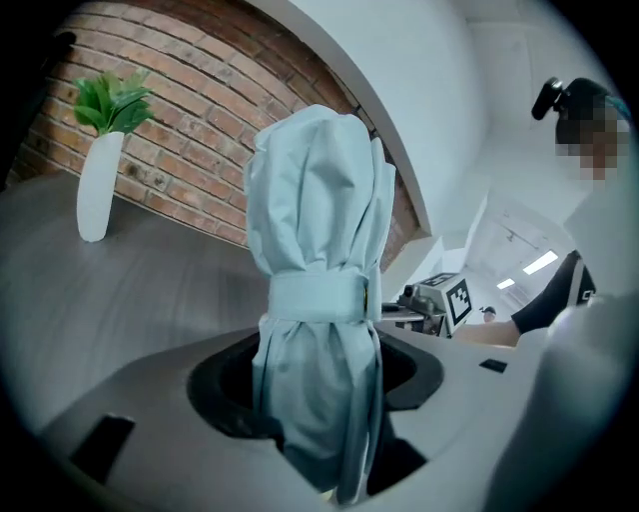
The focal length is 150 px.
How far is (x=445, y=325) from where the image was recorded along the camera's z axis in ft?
0.506

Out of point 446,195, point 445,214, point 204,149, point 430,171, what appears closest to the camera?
point 204,149

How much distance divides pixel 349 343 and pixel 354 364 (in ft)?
0.039

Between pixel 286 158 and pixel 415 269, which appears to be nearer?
pixel 286 158

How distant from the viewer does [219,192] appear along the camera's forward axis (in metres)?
0.399

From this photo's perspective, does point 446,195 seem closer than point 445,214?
Yes

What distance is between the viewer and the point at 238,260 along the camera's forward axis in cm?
44.3

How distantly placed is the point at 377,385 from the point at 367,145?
0.149 metres

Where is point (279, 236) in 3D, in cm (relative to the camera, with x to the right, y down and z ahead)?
(-2.4, -1.0, 8.9)

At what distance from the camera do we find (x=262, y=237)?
96 millimetres

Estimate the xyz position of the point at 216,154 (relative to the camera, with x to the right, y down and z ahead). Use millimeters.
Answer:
(-298, -287, 340)

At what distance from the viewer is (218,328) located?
226 millimetres

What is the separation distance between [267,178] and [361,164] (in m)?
0.061

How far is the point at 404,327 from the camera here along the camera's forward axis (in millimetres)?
170

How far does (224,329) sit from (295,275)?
0.811 feet

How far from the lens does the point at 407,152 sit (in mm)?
493

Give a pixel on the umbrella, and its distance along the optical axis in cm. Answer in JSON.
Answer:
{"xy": [320, 250], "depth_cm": 9.1}

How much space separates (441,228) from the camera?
39.51 inches
